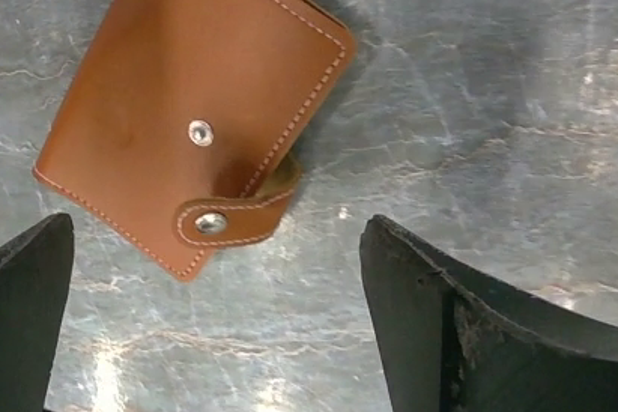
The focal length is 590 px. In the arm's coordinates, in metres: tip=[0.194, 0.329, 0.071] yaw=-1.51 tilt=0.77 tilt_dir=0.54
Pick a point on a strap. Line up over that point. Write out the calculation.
Strap: pixel (253, 215)
Spot straight below the gripper: (270, 189)
Error right in the picture ≈ -0.004 m
Error up in the picture ≈ -0.008 m
Picture right, in the arm's axes = (cos(yaw), sin(yaw)) = (cos(-1.51), sin(-1.51)) = (0.061, -0.998)
Picture up, in the arm's axes = (-sin(yaw), cos(yaw)) = (0.998, 0.061)
Move = error right · picture right + error up · picture up = -0.004 · (0.061, -0.998) + (-0.008) · (0.998, 0.061) = (-0.008, 0.004) m
New position = tip + move = (0.194, 0.329) + (-0.008, 0.004) = (0.186, 0.333) m
Length of the move = √((-0.008)² + 0.004²) = 0.009 m
Lined up before moving (within 0.02 m)? 0.009 < 0.02, so yes
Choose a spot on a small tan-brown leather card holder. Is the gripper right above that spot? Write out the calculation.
Small tan-brown leather card holder: pixel (211, 62)
Spot straight below the gripper: (270, 189)
Error right in the picture ≈ -0.019 m
Error up in the picture ≈ 0.040 m
Picture right, in the arm's axes = (cos(yaw), sin(yaw)) = (cos(-1.51), sin(-1.51)) = (0.061, -0.998)
Picture up, in the arm's axes = (-sin(yaw), cos(yaw)) = (0.998, 0.061)
Move = error right · picture right + error up · picture up = -0.019 · (0.061, -0.998) + 0.040 · (0.998, 0.061) = (0.039, 0.021) m
New position = tip + move = (0.194, 0.329) + (0.039, 0.021) = (0.233, 0.350) m
Length of the move = √(0.039² + 0.021²) = 0.044 m
Lined up (within 0.02 m)? 0.044 ≥ 0.02, so no
